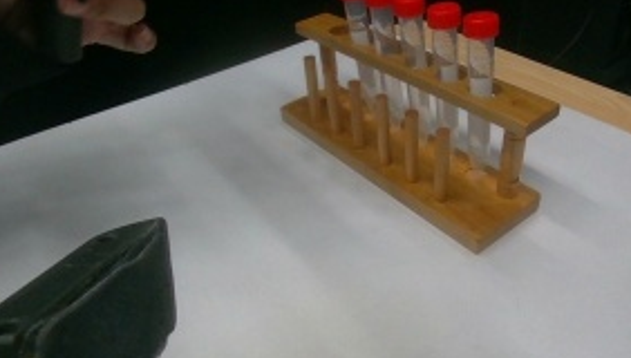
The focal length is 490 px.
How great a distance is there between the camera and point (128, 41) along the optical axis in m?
0.350

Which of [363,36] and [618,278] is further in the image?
[363,36]

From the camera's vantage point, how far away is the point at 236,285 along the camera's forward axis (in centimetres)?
31.8

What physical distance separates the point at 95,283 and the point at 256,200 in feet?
1.053

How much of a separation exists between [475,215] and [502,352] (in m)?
0.097

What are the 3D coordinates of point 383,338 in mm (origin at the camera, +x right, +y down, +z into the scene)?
(39, 92, 271)

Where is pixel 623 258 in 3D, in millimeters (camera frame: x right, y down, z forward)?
(198, 51, 294)

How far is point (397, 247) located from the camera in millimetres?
326

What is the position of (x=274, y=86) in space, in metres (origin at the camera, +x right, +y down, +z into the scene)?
(-0.043, -0.099, 0.538)

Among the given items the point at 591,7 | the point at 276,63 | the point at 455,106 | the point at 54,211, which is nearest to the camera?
the point at 455,106

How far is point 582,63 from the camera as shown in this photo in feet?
4.830

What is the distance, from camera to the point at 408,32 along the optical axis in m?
0.334

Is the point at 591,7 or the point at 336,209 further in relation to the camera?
the point at 591,7

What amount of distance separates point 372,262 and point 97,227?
0.213m

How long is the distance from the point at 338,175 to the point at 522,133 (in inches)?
6.24

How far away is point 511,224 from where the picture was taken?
0.321m

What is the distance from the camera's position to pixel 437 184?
1.075 ft

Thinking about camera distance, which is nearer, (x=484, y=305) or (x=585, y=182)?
(x=484, y=305)

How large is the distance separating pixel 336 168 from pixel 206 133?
0.142m

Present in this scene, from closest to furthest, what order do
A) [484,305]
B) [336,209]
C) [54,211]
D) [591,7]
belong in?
[484,305]
[336,209]
[54,211]
[591,7]

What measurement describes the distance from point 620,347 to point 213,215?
0.284m

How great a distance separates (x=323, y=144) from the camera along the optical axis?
1.396 ft

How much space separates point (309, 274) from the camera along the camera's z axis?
318 mm
